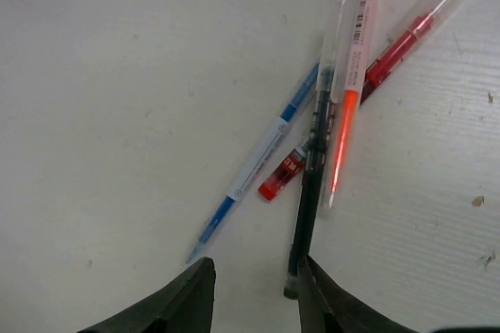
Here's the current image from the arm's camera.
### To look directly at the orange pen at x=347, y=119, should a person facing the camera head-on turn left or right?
left

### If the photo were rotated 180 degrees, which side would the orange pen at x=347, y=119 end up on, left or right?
left

